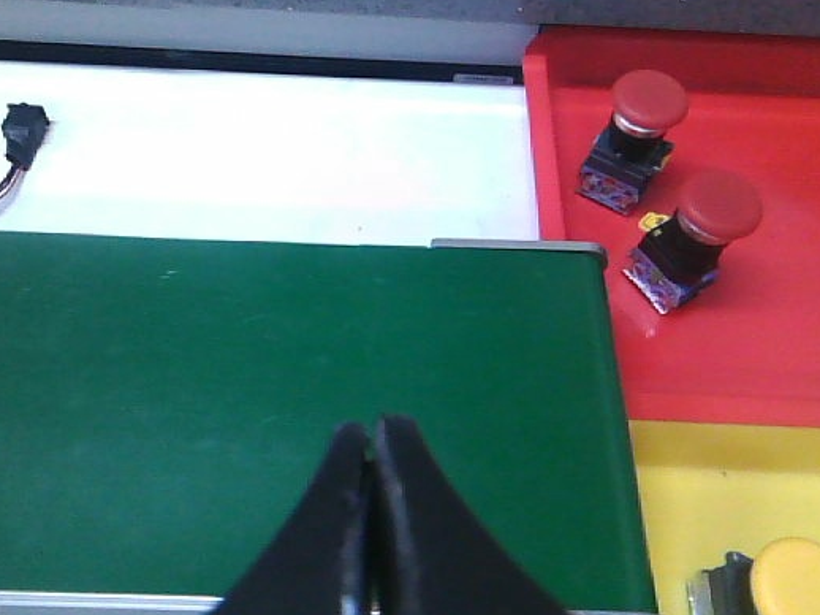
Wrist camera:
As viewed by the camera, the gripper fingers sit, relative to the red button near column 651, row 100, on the left.
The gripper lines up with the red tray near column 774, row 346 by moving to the right.
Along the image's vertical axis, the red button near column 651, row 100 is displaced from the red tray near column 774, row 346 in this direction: up.
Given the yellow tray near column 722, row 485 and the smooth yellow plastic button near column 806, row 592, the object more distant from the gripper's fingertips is the yellow tray.
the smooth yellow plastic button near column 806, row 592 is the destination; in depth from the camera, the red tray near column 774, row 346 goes closer
